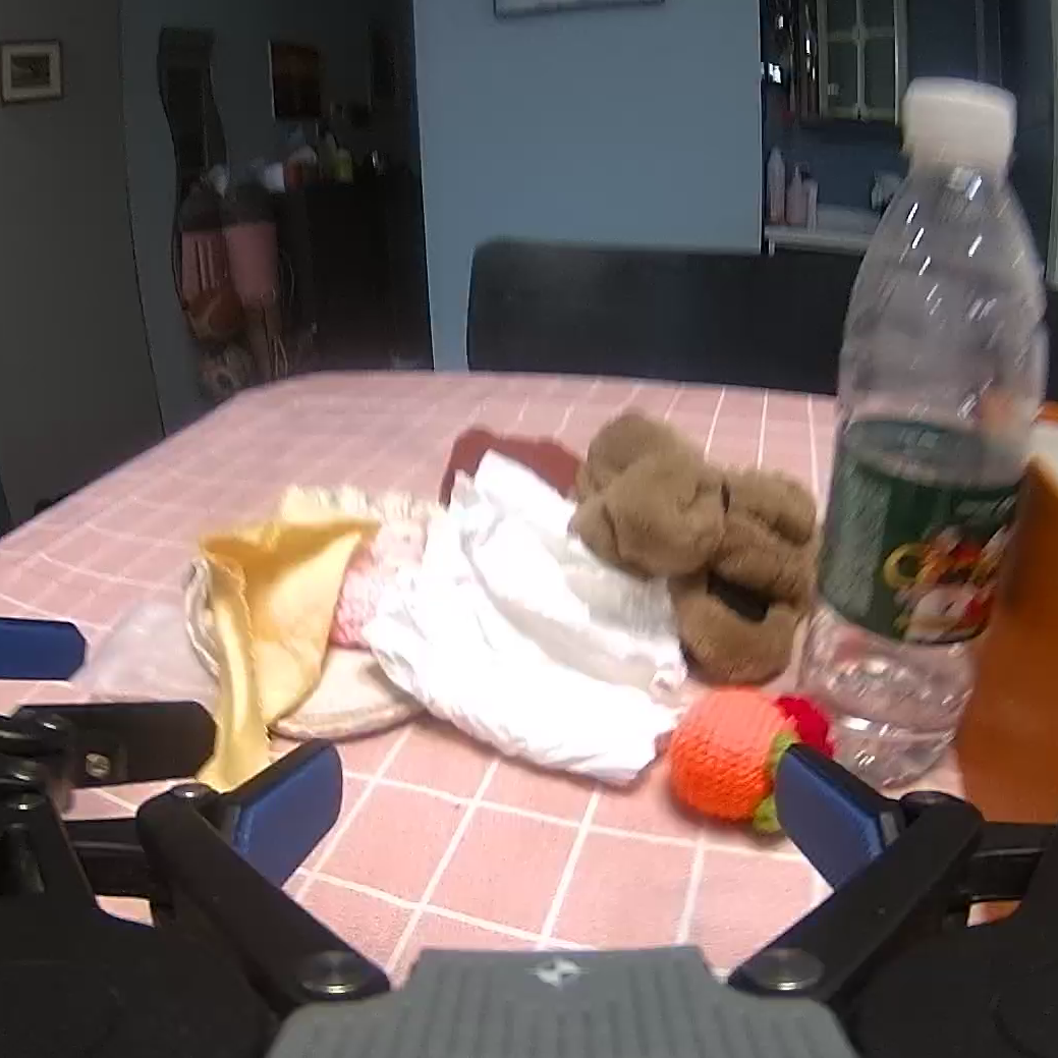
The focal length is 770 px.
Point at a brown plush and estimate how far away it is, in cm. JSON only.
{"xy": [734, 538], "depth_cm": 29.1}
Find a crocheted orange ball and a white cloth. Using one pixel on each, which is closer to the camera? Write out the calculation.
Crocheted orange ball: at (728, 744), depth ≈ 21.9 cm
White cloth: at (548, 653), depth ≈ 26.9 cm
Comparison: 21.9 < 26.9
Closer to the camera: crocheted orange ball
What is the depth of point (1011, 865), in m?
0.083
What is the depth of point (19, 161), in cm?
159.7
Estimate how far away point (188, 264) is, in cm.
245.8
